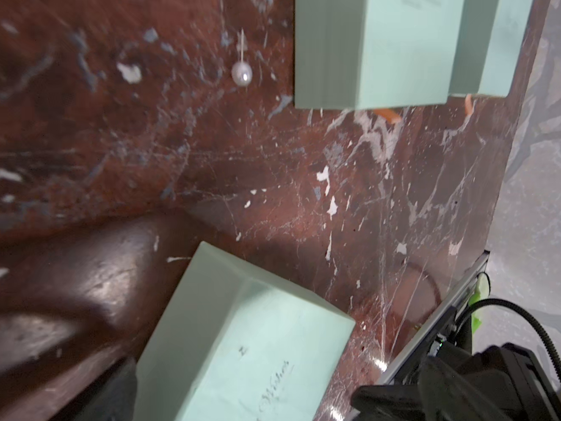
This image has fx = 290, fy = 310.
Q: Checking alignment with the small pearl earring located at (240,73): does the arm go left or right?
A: My answer: left.
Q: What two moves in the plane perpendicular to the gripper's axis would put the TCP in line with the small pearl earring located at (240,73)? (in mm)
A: Move the gripper 14 millimeters to the left and 83 millimeters up.
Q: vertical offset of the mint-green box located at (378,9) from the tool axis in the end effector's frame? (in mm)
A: The gripper's vertical error to the mint-green box located at (378,9), expressed in its own frame, is 102 millimeters up.
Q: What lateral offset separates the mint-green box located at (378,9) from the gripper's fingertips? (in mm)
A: 37 millimeters to the right.
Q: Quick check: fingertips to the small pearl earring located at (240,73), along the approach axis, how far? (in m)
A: Around 0.055 meters to go.
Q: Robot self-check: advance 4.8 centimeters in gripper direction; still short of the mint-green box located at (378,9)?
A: Yes.
